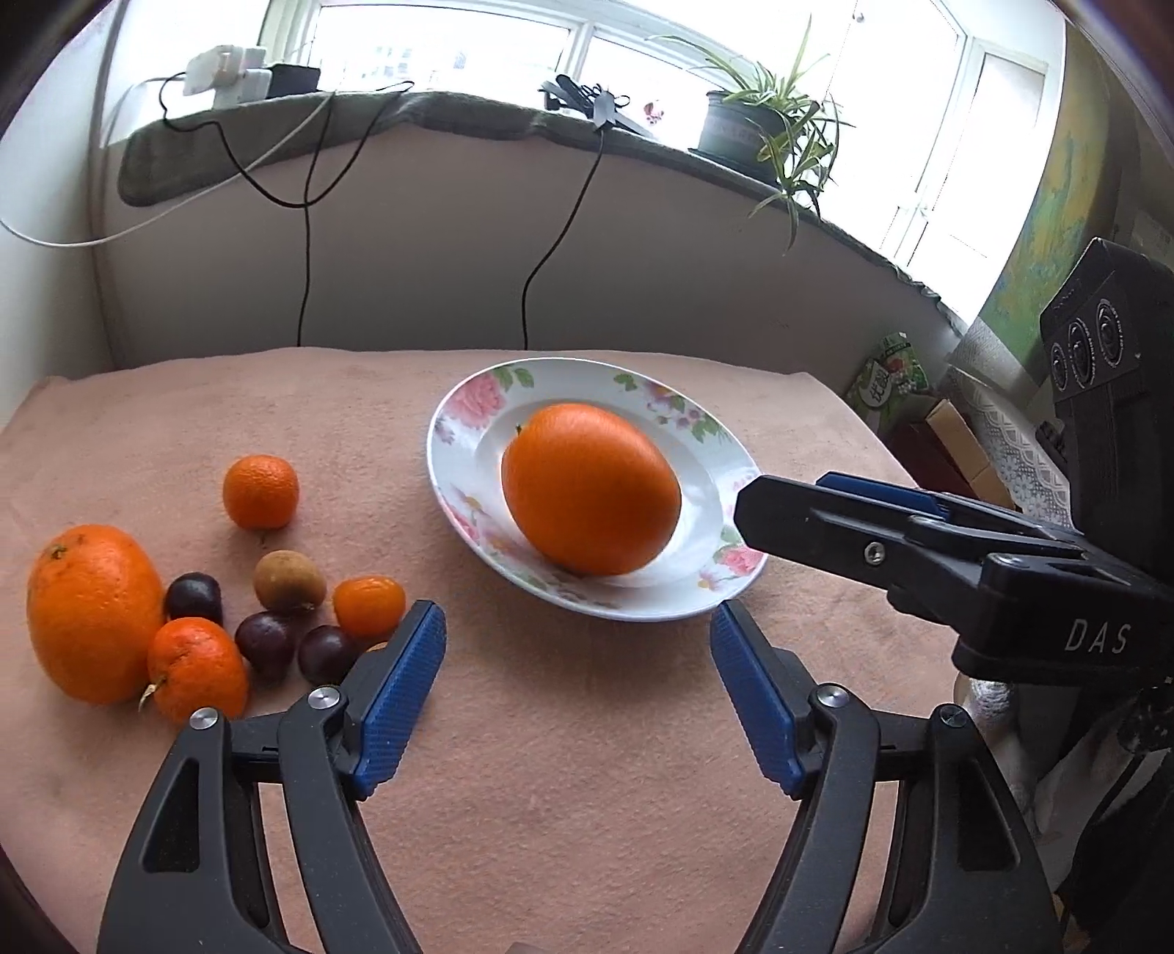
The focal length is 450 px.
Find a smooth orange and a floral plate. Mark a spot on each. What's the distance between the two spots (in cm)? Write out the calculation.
Smooth orange: pixel (588, 488), depth ~ 16.2 cm
Floral plate: pixel (706, 564), depth ~ 20.3 cm
Difference across the image ~ 6.7 cm
Depth difference = 20.3 - 16.2 = 4.1 cm
Distance = sqrt(difference across the image**2 + depth difference**2) = sqrt(6.7**2 + 4.1**2) = 7.9 cm
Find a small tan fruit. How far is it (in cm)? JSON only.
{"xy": [287, 581], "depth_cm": 13.9}
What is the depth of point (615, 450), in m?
0.167
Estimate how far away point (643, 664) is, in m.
0.176
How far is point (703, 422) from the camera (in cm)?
27.2
